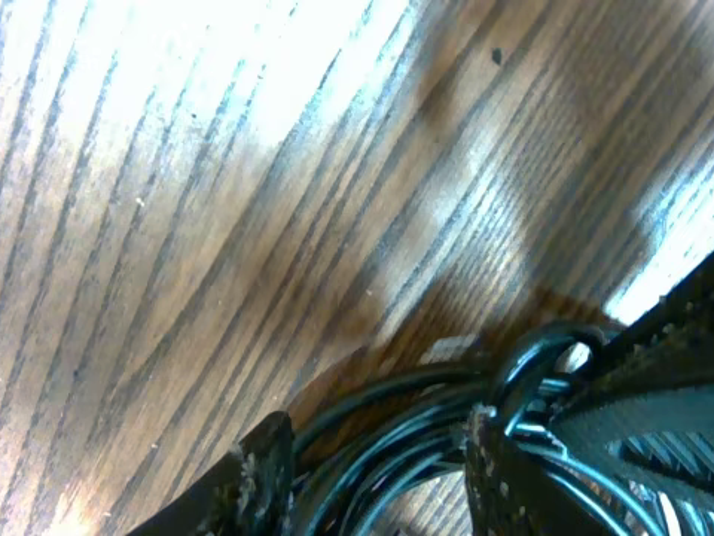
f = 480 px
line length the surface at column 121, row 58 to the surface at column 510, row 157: 0.088m
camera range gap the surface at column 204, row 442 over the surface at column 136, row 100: 0.021m
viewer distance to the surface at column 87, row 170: 0.109m
